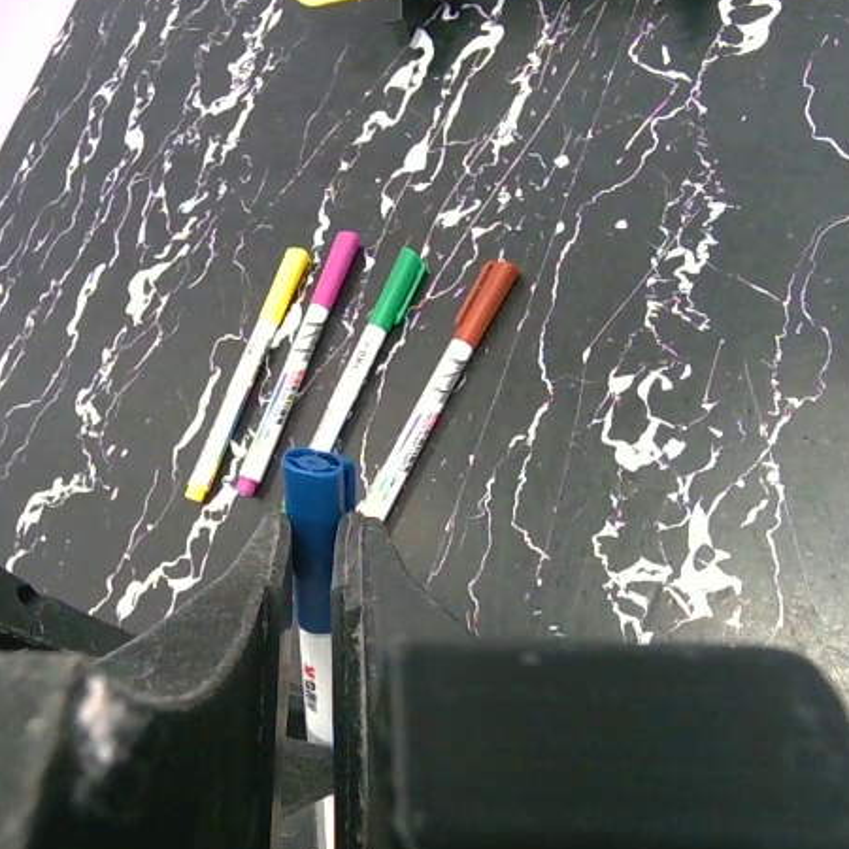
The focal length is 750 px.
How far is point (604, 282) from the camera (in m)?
0.31
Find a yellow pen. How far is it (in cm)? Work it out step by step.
Pixel: (295, 265)
Endpoints: (193, 501), (301, 249)
Size in the image = sqrt((301 - 193)**2 + (501 - 249)**2) = 274 px
Actual size ~ 14.1 cm
Distance = focal length * actual size / size in the image = 750 * 14.1 / 274 = 38.6 cm
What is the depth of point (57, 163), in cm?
56.4
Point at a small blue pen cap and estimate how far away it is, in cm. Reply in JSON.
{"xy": [319, 478], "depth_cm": 13.6}
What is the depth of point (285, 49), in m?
0.47
